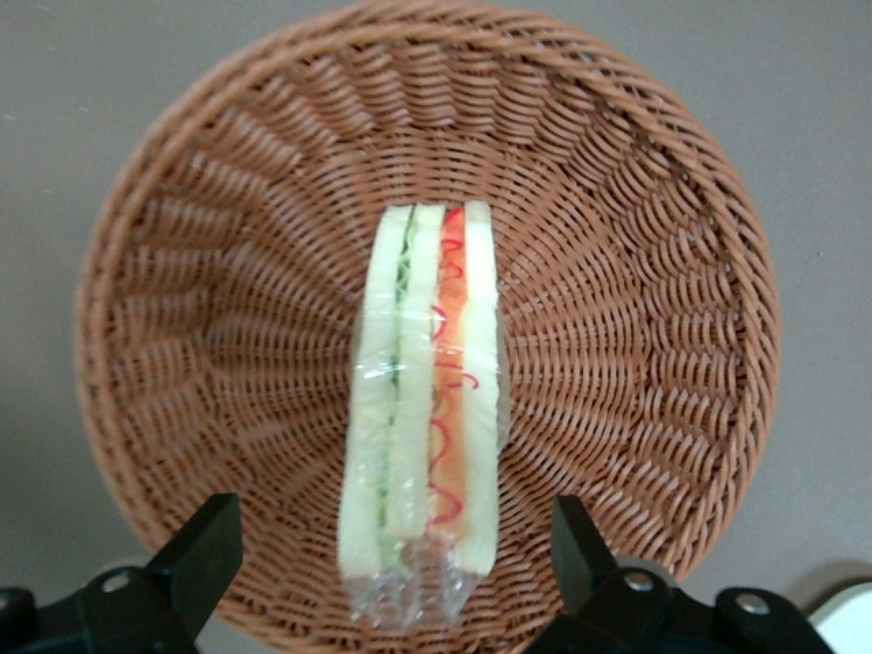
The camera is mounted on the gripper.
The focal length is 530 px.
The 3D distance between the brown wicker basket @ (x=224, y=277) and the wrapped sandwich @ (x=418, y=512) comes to 16.1 cm.
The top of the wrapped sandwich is 13.1 cm above the table.
